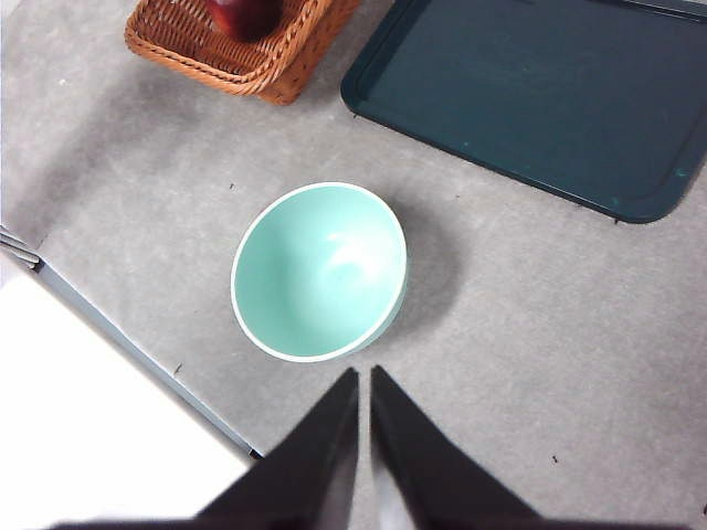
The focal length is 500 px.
### Along the approach axis, how far is the dark tray at (576,98) ahead of the jaws?
The gripper's remaining advance to be level with the dark tray at (576,98) is 26.3 centimeters.

### Checking alignment with the dark tray at (576,98): does the arm go left or right?
Relative to the gripper, the dark tray at (576,98) is on the right.

### Distance the end effector must still advance to come level with the teal bowl at (320,271)?
Projected onto the approach axis, the distance from the fingertips to the teal bowl at (320,271) comes to 23.4 centimeters.

